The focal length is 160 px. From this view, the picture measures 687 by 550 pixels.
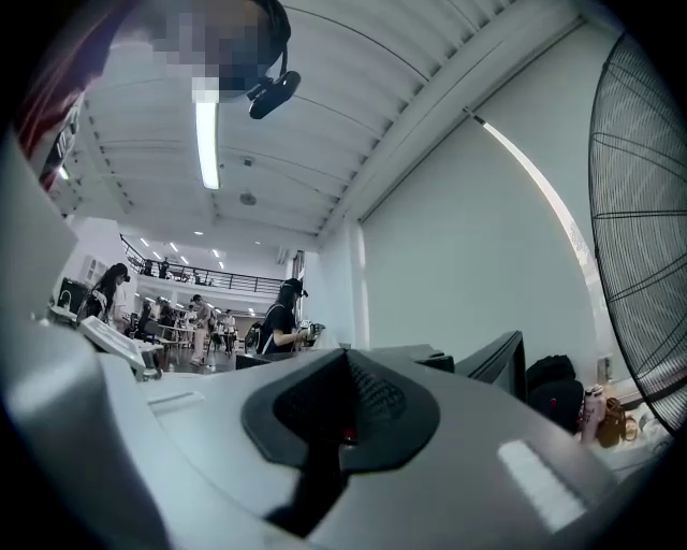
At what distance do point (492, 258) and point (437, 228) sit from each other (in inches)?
19.09

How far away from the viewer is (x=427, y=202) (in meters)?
1.24

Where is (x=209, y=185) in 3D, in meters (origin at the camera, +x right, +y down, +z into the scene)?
(-1.523, -0.982, 1.357)

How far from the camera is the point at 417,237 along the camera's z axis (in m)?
1.32

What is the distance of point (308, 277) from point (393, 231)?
2.46m

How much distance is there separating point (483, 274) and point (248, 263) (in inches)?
197.29

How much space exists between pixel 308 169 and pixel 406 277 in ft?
5.48

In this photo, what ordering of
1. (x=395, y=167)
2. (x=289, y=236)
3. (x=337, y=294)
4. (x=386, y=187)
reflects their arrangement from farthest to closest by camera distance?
(x=289, y=236), (x=337, y=294), (x=386, y=187), (x=395, y=167)

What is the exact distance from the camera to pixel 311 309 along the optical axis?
119.97 inches

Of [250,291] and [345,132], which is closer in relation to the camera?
[345,132]

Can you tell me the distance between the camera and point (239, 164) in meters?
1.53

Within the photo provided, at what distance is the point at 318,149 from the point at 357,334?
2.05 meters

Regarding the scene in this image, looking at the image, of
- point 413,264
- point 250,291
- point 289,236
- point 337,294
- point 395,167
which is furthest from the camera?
point 250,291

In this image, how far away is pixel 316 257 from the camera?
3.29 meters

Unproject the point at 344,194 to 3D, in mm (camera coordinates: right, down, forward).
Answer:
(-28, -1091, 2130)

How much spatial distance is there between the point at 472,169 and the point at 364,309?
1.63 m

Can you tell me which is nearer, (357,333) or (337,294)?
(357,333)

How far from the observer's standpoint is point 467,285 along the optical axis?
893mm

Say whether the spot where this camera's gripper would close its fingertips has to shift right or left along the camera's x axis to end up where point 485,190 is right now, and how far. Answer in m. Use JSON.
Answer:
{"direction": "right", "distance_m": 0.926}

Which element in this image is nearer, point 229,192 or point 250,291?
point 229,192

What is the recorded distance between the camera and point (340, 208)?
7.302ft

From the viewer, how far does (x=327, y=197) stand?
218.9 cm

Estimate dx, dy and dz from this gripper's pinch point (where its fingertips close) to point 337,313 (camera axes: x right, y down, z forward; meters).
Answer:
(-0.101, 0.465, 1.937)

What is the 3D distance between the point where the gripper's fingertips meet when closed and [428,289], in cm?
123.5

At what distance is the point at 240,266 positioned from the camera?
4185 millimetres

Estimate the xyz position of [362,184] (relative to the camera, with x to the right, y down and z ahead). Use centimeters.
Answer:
(19.1, -104.3, 175.5)

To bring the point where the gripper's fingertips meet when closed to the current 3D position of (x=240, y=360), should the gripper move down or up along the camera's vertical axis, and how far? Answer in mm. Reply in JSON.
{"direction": "down", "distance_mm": 122}
